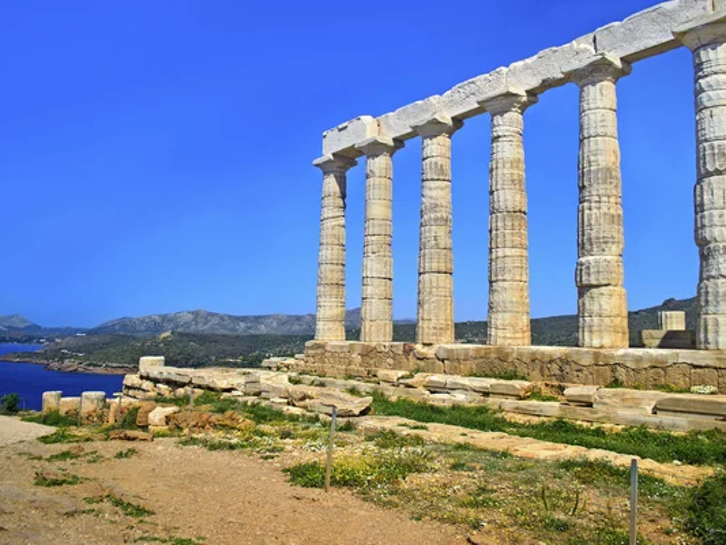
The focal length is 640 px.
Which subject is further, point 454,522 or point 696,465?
point 696,465

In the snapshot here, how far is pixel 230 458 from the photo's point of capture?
11.5m

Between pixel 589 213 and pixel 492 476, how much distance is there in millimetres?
10238

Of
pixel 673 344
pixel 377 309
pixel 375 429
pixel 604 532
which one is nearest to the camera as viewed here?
pixel 604 532

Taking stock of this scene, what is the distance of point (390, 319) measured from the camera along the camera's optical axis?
78.2ft

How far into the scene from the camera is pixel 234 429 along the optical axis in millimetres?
14346

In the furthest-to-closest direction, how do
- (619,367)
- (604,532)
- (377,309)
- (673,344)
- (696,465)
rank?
(377,309), (673,344), (619,367), (696,465), (604,532)

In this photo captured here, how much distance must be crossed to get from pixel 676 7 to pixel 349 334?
2192 inches

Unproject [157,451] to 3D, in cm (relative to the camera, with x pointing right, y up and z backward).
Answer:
(-394, -343, -1234)

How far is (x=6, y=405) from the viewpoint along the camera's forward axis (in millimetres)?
27432

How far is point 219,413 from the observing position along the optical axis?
650 inches

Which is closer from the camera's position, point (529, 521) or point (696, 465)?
point (529, 521)

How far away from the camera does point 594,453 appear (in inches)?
409

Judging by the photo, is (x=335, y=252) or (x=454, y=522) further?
(x=335, y=252)

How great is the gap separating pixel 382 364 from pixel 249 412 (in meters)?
6.50

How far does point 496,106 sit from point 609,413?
10543 millimetres

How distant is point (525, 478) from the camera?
895 centimetres

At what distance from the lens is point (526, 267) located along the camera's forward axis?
19.4 metres

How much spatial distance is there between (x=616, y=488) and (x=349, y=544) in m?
3.86

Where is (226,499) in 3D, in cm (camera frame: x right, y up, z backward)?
(-186, -310, -878)

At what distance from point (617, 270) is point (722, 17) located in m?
6.48

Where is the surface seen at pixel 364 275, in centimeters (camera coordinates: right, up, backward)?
(5, -13, -2425)

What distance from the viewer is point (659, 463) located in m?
10.1
